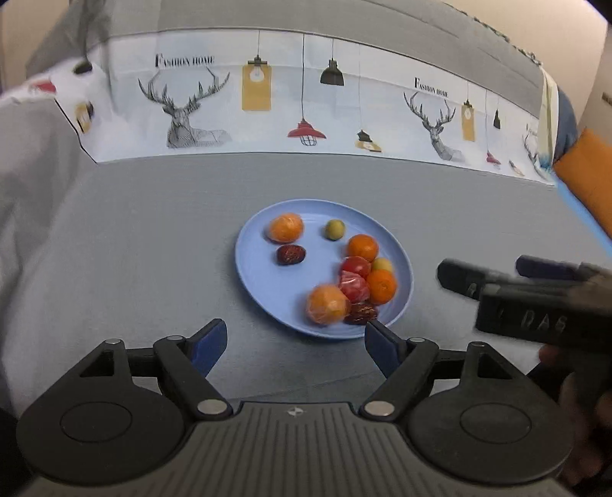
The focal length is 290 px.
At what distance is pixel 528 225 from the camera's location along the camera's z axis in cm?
49.7

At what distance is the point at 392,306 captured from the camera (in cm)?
28.3

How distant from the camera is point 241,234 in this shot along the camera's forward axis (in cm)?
30.1

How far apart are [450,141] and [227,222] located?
2.172 feet

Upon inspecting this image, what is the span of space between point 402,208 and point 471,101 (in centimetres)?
57.6

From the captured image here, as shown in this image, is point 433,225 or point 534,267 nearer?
point 534,267

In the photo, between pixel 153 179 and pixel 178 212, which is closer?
pixel 178 212

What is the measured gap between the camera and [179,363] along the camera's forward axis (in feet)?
0.259

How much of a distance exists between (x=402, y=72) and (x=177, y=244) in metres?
0.659

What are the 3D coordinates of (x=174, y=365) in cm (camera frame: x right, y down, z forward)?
(-3.8, 3.3, 7.7)

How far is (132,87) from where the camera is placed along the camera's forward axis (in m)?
0.437

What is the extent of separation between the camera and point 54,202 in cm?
29.5

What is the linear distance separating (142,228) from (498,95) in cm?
106.8

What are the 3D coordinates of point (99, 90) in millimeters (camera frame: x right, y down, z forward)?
(-400, -336, 395)

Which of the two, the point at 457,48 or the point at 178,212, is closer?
the point at 178,212

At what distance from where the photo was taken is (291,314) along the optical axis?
0.271 metres

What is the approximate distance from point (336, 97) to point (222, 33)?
0.955ft

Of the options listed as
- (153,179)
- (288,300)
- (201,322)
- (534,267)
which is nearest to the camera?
(534,267)

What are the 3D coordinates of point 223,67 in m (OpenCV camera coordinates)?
(-0.153, -0.394, 0.482)

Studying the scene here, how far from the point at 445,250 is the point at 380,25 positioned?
0.567 metres

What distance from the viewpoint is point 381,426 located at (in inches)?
2.12

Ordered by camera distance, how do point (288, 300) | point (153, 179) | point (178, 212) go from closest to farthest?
point (288, 300)
point (178, 212)
point (153, 179)

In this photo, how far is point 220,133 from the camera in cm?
50.0
